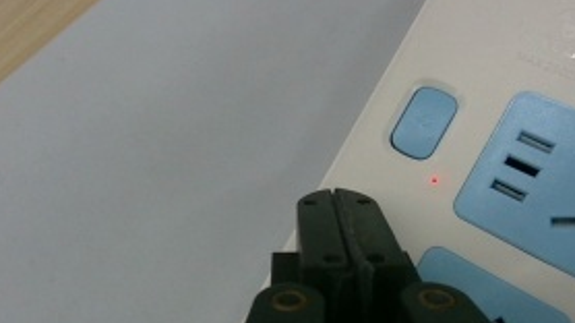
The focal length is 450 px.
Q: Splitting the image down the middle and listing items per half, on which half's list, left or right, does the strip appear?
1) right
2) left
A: 1
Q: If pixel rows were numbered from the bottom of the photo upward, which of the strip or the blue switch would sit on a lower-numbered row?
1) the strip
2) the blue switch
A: 2
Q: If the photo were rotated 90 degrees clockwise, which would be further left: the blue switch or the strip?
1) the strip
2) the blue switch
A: 2
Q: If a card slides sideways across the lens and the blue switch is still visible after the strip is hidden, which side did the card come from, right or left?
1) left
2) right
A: 2
